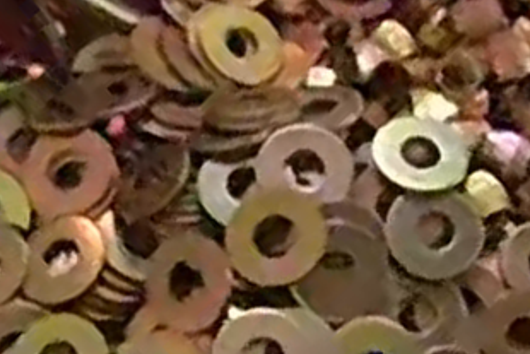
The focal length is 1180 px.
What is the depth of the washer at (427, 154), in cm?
30.7
